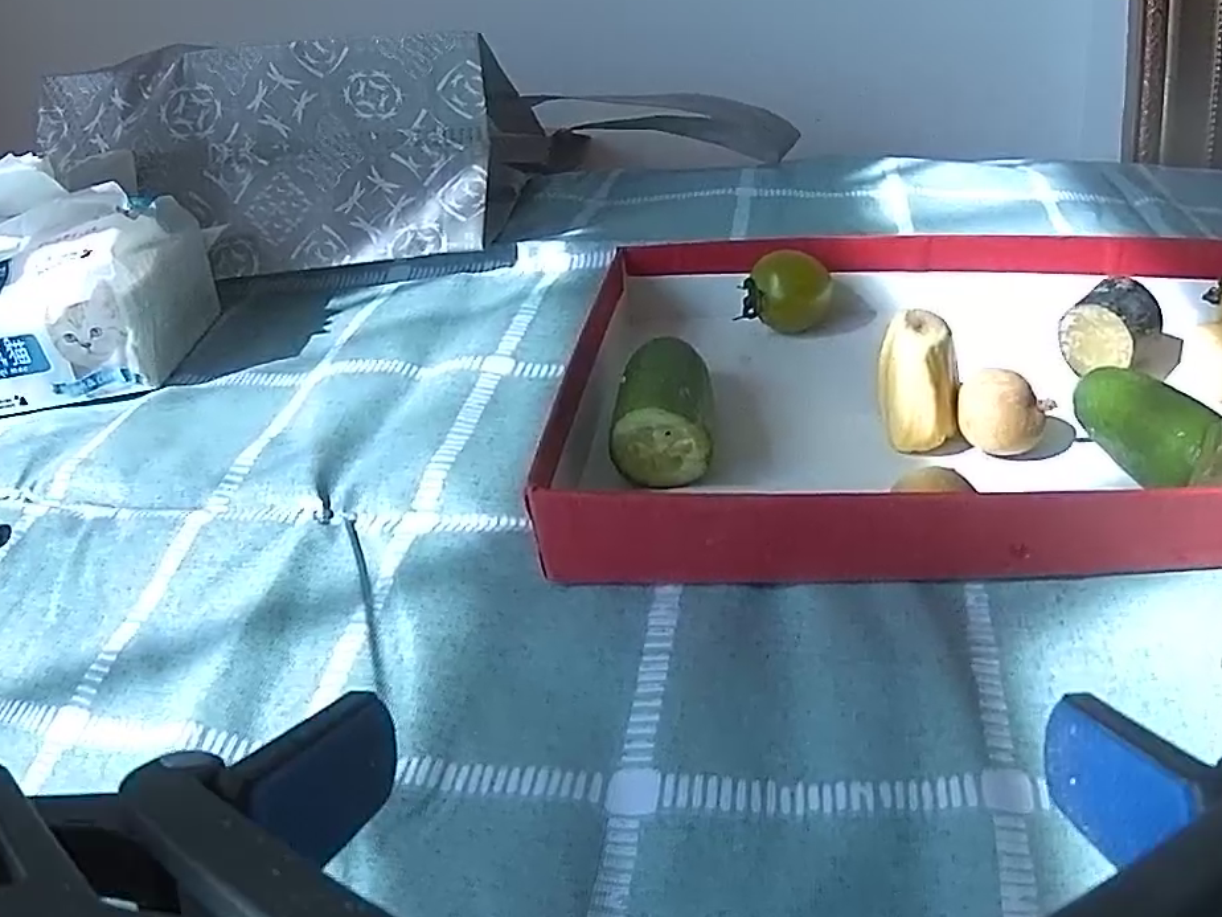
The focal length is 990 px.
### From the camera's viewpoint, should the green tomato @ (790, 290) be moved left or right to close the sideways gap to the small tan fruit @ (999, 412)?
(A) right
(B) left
A

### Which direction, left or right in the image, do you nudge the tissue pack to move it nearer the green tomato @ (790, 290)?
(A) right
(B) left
A

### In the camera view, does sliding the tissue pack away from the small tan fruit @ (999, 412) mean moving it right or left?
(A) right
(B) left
B

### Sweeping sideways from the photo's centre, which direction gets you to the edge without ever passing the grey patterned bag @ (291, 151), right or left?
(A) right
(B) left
A

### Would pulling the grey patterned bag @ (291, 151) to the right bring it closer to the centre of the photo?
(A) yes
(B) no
A

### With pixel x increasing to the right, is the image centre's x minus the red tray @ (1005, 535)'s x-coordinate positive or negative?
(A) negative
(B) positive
A

